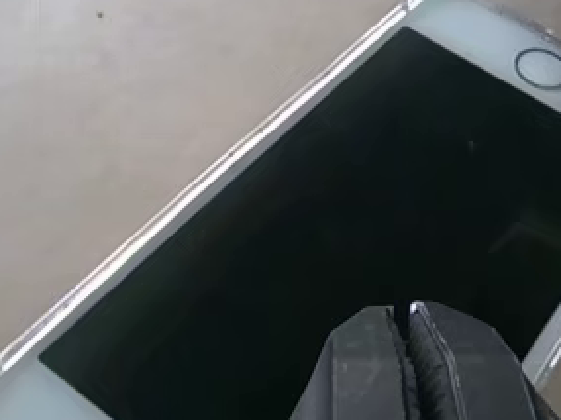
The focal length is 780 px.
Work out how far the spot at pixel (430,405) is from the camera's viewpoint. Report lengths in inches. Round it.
Roughly 3in.
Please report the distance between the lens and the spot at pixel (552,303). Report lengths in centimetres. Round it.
Estimated at 12cm.
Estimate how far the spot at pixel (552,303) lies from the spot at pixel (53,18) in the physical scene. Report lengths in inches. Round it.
4in
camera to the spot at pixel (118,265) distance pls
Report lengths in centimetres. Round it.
12cm, roughly.
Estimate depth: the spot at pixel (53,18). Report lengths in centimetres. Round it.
16cm or so.
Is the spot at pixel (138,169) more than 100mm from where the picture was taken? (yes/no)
yes
